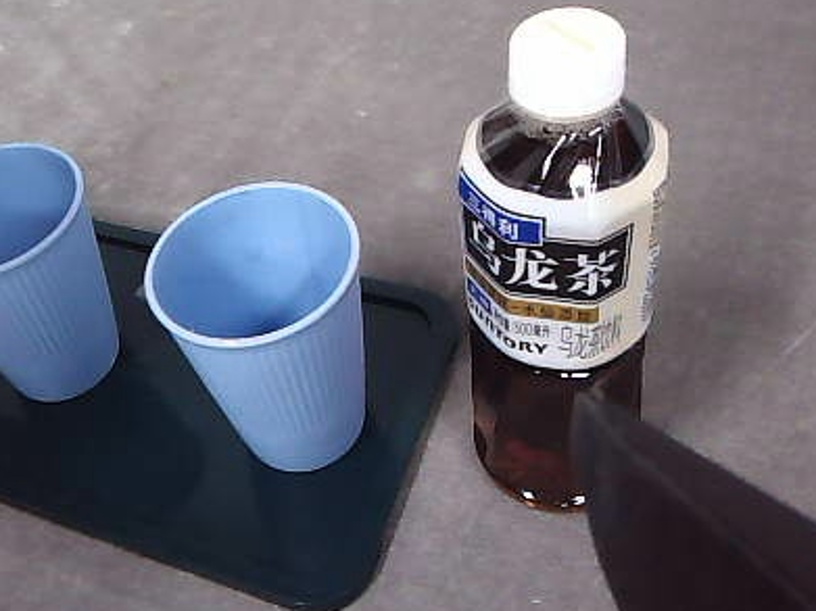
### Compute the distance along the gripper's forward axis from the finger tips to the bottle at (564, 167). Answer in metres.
Approx. 0.144m

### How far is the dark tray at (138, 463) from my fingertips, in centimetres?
Approx. 31.6cm

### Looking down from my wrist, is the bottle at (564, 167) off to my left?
Nope

